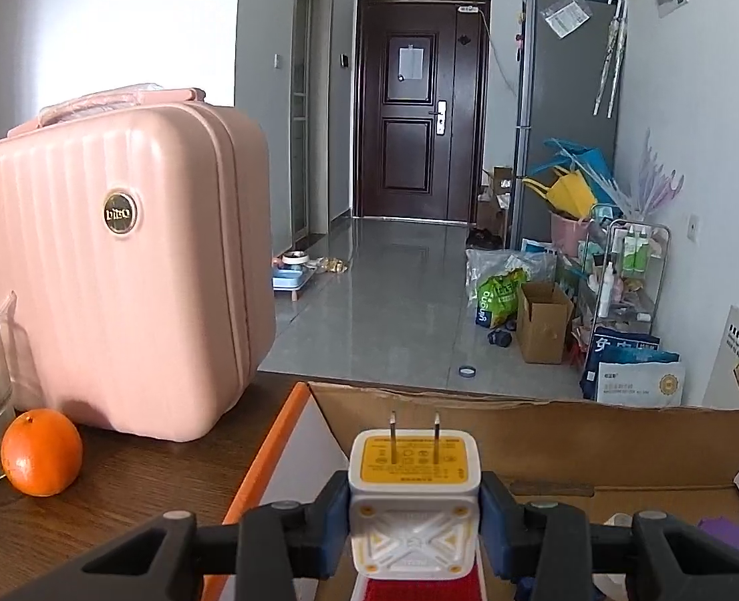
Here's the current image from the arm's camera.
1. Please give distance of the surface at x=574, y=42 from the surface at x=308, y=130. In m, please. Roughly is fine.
2.03 metres
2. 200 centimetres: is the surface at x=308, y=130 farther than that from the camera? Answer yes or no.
yes
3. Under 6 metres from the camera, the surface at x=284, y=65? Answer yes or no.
yes
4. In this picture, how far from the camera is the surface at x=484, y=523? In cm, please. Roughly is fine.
12 centimetres
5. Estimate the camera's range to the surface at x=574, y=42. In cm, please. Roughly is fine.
231 centimetres
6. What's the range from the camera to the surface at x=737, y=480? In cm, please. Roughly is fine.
27 centimetres
